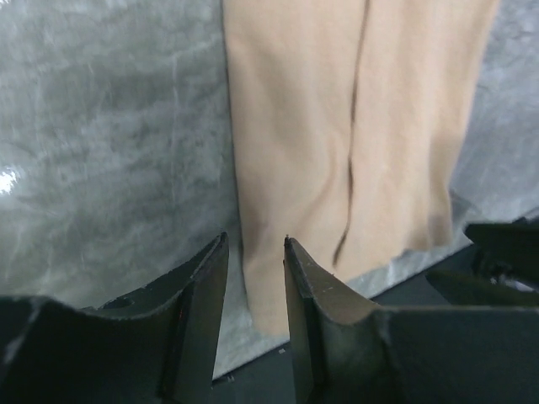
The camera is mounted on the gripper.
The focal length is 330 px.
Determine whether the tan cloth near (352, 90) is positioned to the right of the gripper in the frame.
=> Yep
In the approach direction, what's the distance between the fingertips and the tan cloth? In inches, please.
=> 3.7 in
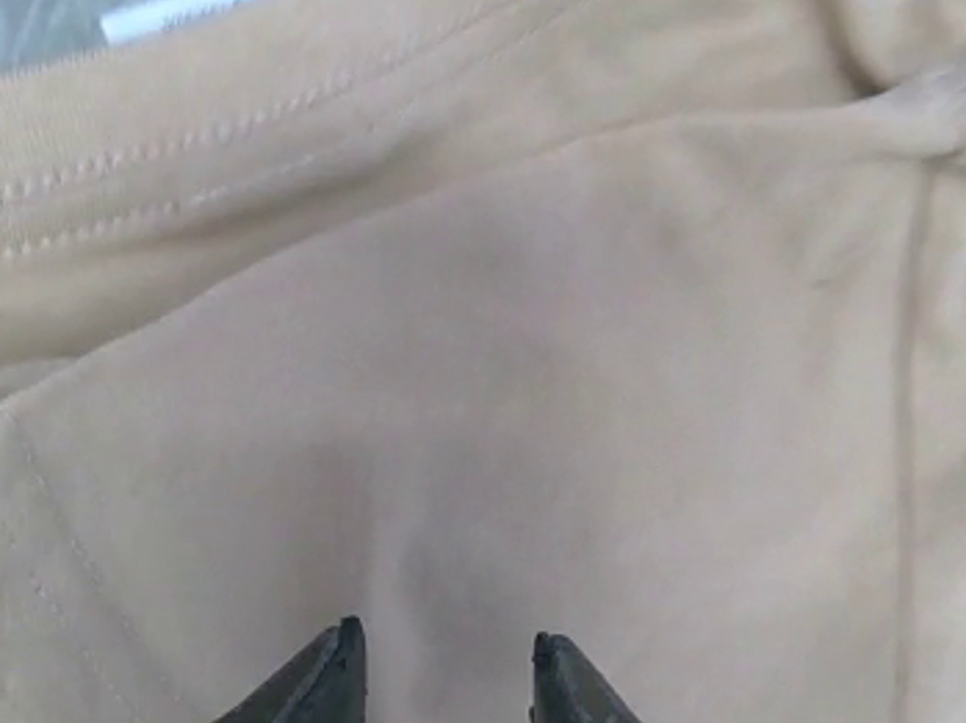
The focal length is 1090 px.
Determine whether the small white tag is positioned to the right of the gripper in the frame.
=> Nope
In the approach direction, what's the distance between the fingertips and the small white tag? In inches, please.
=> 3.0 in
